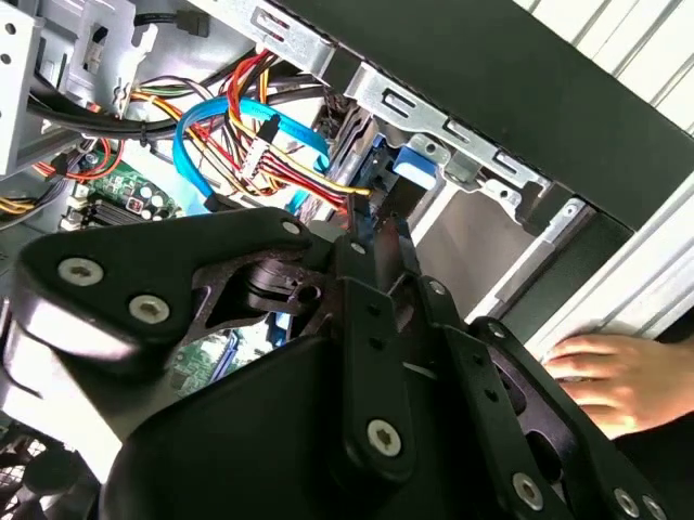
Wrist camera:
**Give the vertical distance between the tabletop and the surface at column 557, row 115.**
176 millimeters.

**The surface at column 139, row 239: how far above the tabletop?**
249 millimeters.

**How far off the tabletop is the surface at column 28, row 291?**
269 millimeters.

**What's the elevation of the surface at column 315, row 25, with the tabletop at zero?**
175 millimeters.

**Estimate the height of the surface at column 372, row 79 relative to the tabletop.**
171 millimeters.

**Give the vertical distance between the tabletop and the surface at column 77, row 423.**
276 millimeters.

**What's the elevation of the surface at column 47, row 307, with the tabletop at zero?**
271 millimeters.

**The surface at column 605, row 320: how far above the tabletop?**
0 millimeters.

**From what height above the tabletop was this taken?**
323 millimeters.

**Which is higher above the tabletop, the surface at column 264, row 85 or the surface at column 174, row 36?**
The surface at column 264, row 85.

